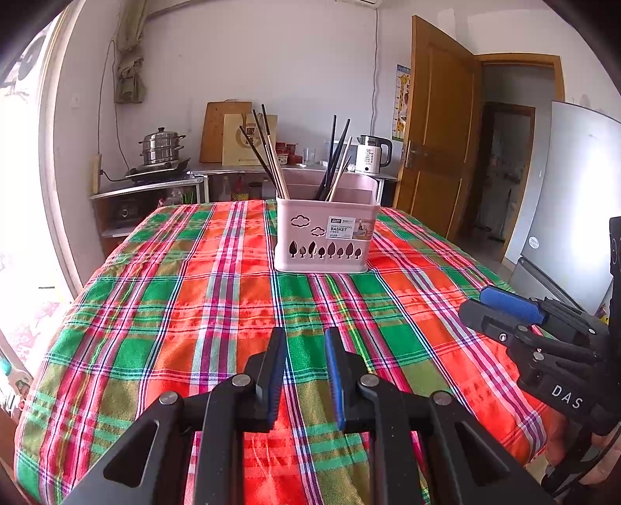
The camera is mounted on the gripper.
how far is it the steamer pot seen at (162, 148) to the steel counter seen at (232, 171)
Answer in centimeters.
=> 48.7
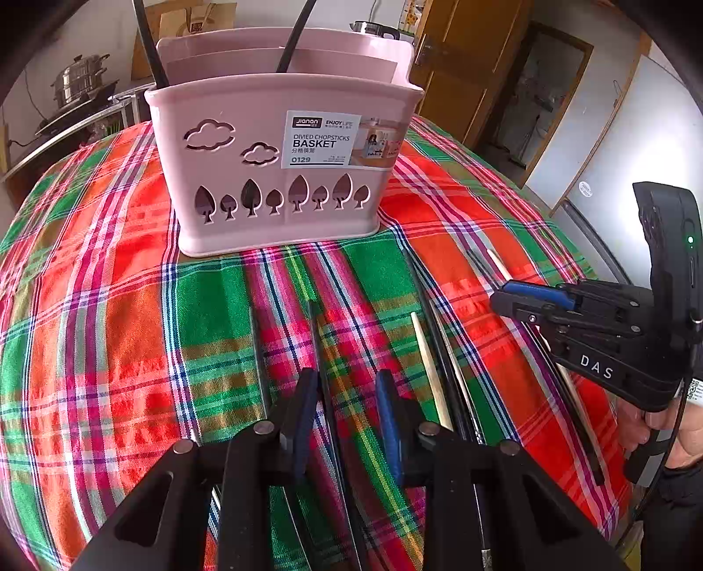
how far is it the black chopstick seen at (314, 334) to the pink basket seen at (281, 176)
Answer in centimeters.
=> 8.9
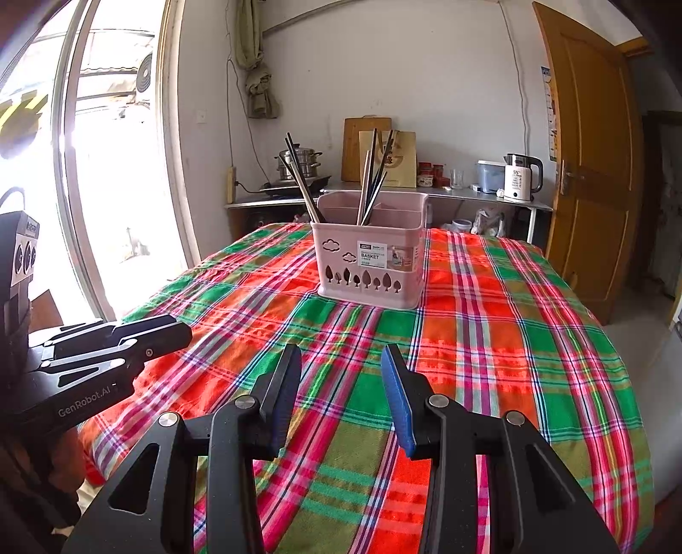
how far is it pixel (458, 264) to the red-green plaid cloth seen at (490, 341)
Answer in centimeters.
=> 22.9
